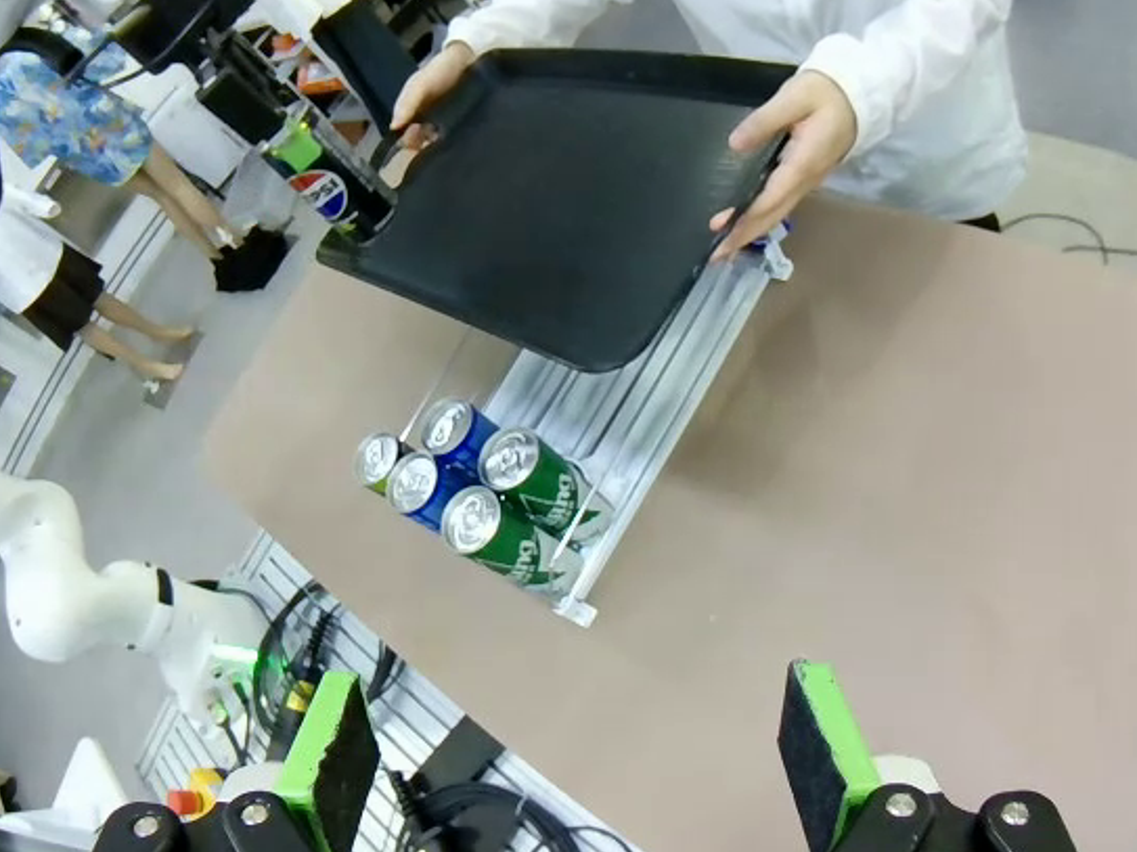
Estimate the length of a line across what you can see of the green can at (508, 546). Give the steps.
Real size ~ 4.5 cm
Endpoints: (492, 569), (528, 520)
Size in pixels = sqrt((528 - 492)**2 + (569 - 520)**2) = 61 px
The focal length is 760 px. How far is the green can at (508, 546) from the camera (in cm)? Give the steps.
Depth = focal length * real size / size in pixels = 760 * 4.5 / 61 = 56.1 cm
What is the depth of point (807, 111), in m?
0.47
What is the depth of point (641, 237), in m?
0.53
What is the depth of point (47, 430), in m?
3.62
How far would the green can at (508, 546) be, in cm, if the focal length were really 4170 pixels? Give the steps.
Depth = focal length * real size / size in pixels = 4170 * 4.5 / 61 = 307.6 cm
